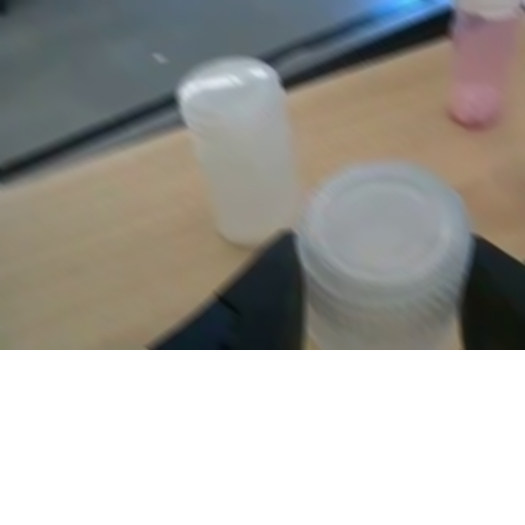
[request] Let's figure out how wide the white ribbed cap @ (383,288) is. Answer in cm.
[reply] Close to 2.9 cm.
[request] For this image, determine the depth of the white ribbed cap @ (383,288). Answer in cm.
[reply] Close to 8.5 cm.
